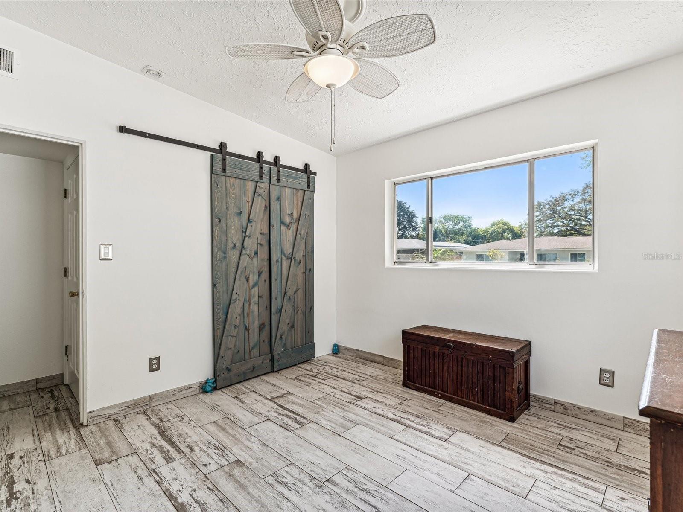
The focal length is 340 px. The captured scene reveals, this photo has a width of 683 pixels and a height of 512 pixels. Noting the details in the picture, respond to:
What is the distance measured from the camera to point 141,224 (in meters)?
2.83

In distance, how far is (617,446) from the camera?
7.45 feet

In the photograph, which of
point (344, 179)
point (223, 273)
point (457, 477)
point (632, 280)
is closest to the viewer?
point (457, 477)

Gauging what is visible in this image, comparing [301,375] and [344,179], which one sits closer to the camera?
[301,375]

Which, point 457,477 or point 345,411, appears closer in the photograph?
point 457,477

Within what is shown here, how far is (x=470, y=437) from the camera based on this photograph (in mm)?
2402

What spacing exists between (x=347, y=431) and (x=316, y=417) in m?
0.33

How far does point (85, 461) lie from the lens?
2104 millimetres

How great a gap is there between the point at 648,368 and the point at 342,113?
2912 mm

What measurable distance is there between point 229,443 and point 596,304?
2.90 meters

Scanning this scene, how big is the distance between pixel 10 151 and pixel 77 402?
2302 mm

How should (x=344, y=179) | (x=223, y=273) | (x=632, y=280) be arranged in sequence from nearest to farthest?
(x=632, y=280) < (x=223, y=273) < (x=344, y=179)

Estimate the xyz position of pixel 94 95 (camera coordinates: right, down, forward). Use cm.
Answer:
(-188, -123, 258)

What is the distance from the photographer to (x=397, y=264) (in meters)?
4.09

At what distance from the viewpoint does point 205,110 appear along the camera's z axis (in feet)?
10.5

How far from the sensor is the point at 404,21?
1536mm

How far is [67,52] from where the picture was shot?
2424 mm

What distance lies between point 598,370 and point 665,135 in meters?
1.76

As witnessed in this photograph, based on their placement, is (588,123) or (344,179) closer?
(588,123)

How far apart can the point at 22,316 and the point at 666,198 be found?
545 centimetres

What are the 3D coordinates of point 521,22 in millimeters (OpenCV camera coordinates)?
(1068, -1384, 2002)

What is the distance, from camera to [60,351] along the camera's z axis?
3.41 metres

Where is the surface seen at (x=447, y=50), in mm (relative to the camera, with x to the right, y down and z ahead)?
(711, -1385, 2270)
